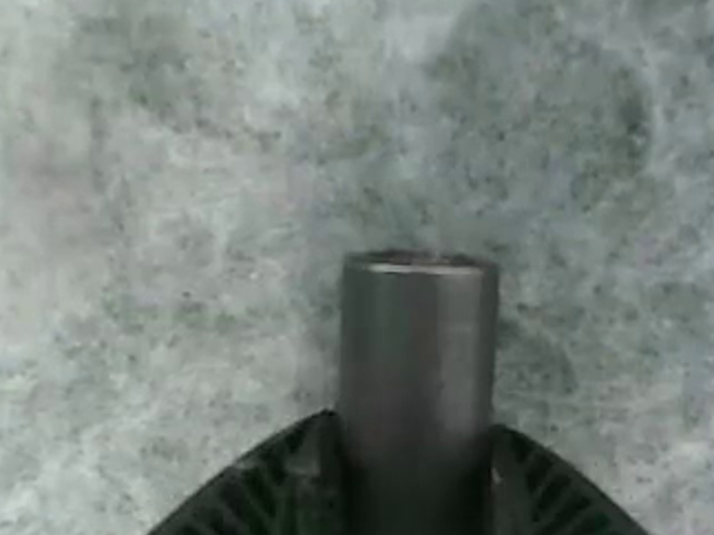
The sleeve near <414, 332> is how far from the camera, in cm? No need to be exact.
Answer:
Close to 11 cm.
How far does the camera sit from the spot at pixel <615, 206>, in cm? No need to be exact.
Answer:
The camera is 12 cm from the spot at pixel <615, 206>.
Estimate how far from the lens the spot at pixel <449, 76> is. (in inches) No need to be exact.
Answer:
About 5 in from the camera.
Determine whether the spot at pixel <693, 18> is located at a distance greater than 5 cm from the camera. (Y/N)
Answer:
Y
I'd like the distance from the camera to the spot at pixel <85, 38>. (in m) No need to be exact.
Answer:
Maybe 0.13 m.
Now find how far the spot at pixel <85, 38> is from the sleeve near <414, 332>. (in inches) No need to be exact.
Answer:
That's roughly 2 in.
